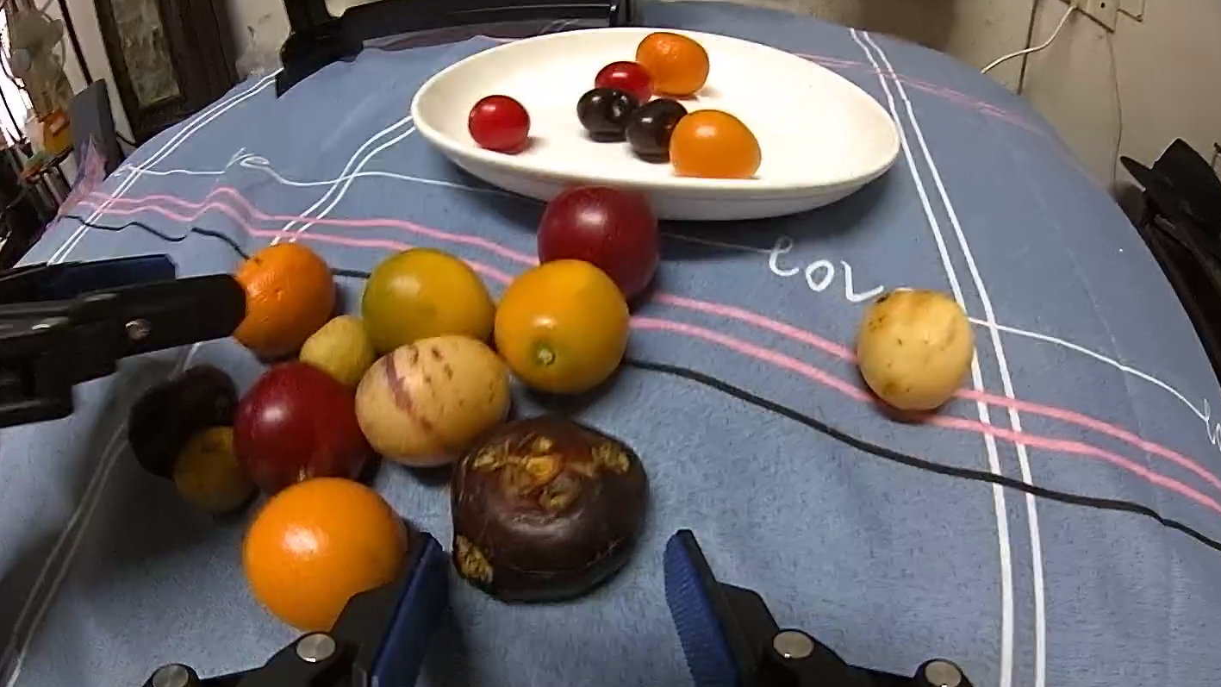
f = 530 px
Prompt: Suppose the dark brown fruit at column 548, row 508 is rotated so it points at the orange at column 324, row 551. Does it then point left or right in the camera's view?
Response: left

Prompt: In 'from the camera, the orange at column 324, row 551 is on the ___ of the pale yellow fruit at column 916, row 350', which option is correct, right or left?
Response: left

Prompt: If the pale yellow fruit at column 916, row 350 tows the dark brown fruit at column 548, row 508 behind it, which way is the pair heading in the image, right or left?
Response: right

Prompt: Turn the image a quarter turn anticlockwise: which of the dark brown fruit at column 548, row 508 or the pale yellow fruit at column 916, row 350 is then nearer the left-hand edge?
Response: the pale yellow fruit

